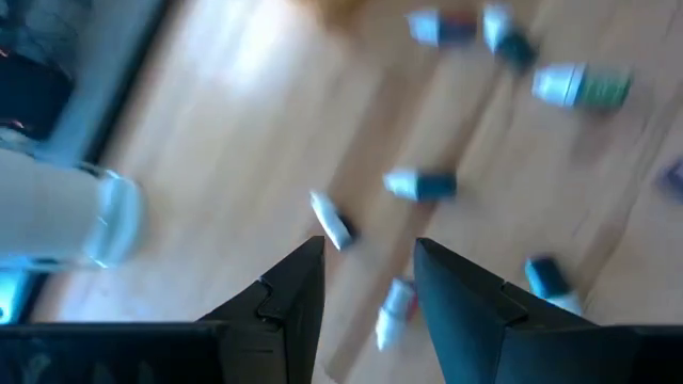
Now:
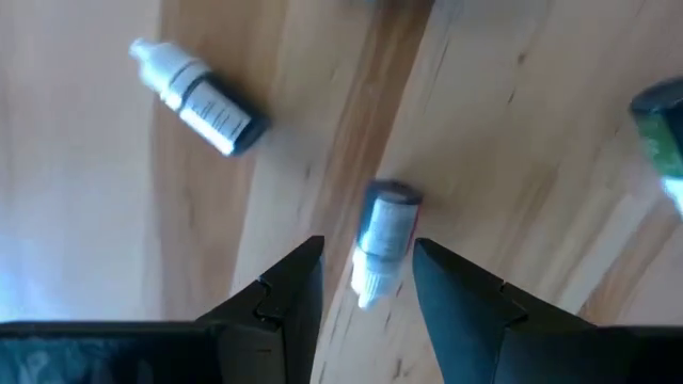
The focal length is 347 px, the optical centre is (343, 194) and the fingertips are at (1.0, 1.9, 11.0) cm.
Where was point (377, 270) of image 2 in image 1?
[391, 322]
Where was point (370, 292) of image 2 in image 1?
[385, 335]
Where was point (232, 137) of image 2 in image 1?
[340, 242]
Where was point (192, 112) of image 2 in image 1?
[328, 227]
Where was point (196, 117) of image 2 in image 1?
[329, 230]
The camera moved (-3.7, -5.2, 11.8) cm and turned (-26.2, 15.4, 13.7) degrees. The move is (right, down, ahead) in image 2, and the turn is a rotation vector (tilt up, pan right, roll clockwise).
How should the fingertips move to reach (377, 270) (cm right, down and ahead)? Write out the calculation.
In image 1: (391, 322)
Lens distortion: small
With the camera's turn undone = (391, 322) rotated by (26.2, -15.4, -13.7) degrees = (305, 155)
Parallax in y = 155 - 270 = -115 px
Pixels from centre = 155 - 194 = -39 px
Depth = (focal length * move down - pixels from centre * move ahead) / parallax = (347 * (-5.2) - (-39) * 11.8) / (-115) = (-1804.4 - (-460.2)) / (-115) = -1344.2 / (-115) = 11.7 cm
Right of the camera = (x - centre x) * depth / focal length = (377 - 343) * 11.7 / 347 = 1.1 cm
Down from the camera = (y - centre y) * depth / focal length = (270 - 194) * 11.7 / 347 = 2.6 cm
From the fingertips = (right, down, depth) - fingertips = (1.1, 2.6, 11.7) - (1.0, 1.9, 11.0) = (0.1, 0.7, 0.7) cm
Would the fingertips close on that exact spot? yes
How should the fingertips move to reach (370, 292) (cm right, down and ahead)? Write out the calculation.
In image 1: (385, 335)
Lens distortion: small
With the camera's turn undone = (385, 335) rotated by (26.2, -15.4, -13.7) degrees = (302, 168)
Parallax in y = 168 - 292 = -124 px
Pixels from centre = 168 - 194 = -26 px
Depth = (focal length * move down - pixels from centre * move ahead) / parallax = (347 * (-5.2) - (-26) * 11.8) / (-124) = (-1804.4 - (-306.8)) / (-124) = -1497.6 / (-124) = 12.1 cm
Right of the camera = (x - centre x) * depth / focal length = (370 - 343) * 12.1 / 347 = 0.9 cm
Down from the camera = (y - centre y) * depth / focal length = (292 - 194) * 12.1 / 347 = 3.4 cm
From the fingertips = (right, down, depth) - fingertips = (0.9, 3.4, 12.1) - (1.0, 1.9, 11.0) = (-0.1, 1.5, 1.1) cm
Would the fingertips close on that exact spot? maybe
